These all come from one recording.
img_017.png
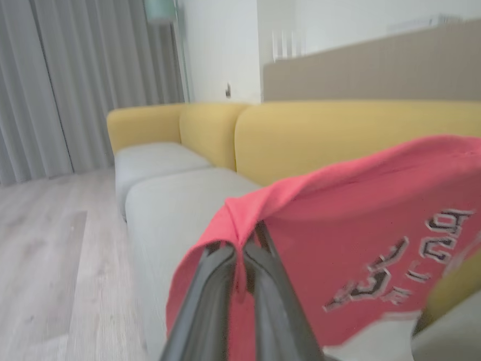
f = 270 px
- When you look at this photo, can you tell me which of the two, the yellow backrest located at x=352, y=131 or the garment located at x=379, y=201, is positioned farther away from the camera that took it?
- the yellow backrest
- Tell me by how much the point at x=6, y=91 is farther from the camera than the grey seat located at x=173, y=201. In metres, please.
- 1.7 m
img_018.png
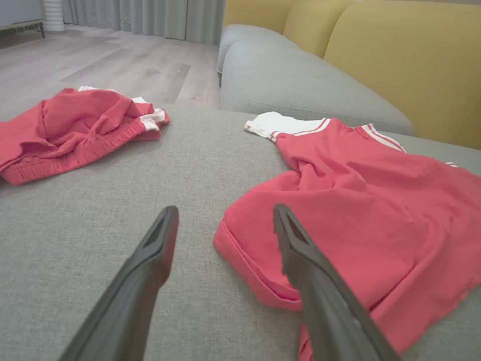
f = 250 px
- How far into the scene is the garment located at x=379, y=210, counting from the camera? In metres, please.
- 0.2 m
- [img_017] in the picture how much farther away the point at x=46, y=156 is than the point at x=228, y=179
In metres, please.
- 1.7 m
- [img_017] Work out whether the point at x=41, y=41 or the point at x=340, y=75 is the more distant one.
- the point at x=41, y=41
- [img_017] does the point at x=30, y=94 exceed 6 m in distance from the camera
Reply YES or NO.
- NO
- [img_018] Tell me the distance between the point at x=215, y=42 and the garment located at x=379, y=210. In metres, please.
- 3.8 m
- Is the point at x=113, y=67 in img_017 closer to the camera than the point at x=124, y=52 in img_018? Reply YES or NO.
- NO
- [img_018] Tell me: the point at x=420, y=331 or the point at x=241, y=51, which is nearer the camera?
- the point at x=420, y=331
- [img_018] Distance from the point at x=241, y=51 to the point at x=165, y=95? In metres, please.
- 0.6 m
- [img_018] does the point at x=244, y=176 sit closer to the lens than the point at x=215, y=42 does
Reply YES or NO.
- YES
